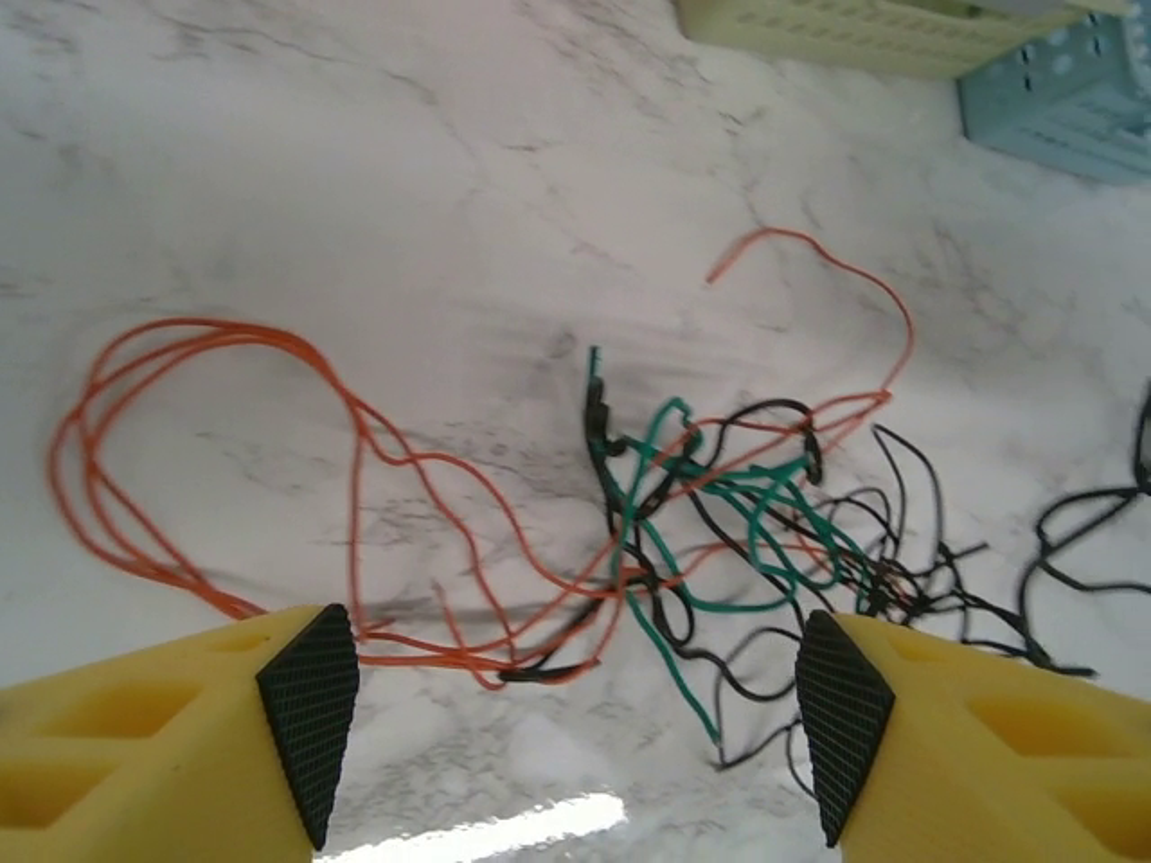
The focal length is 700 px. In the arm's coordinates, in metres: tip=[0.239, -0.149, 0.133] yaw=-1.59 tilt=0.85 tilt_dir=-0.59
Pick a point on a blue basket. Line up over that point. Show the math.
Blue basket: pixel (1061, 103)
Going straight down, the gripper lands at: (353, 596)
Offset right in the picture ≈ 0.322 m
Offset up in the picture ≈ 0.239 m
Picture right, in the arm's axes = (cos(yaw), sin(yaw)) = (cos(-1.59), sin(-1.59)) = (-0.019, -1.000)
Picture up, in the arm's axes = (-sin(yaw), cos(yaw)) = (1.000, -0.019)
Move = offset right × picture right + offset up × picture up = 0.322 × (-0.019, -1.000) + 0.239 × (1.000, -0.019) = (0.233, -0.327) m
Target = tip + move = (0.239, -0.149) + (0.233, -0.327) = (0.472, -0.476) m
Distance to move = √(0.233² + (-0.327)²) = 0.402 m
Lined up to begin with (within 0.02 m)? 0.402 ≥ 0.02, so no
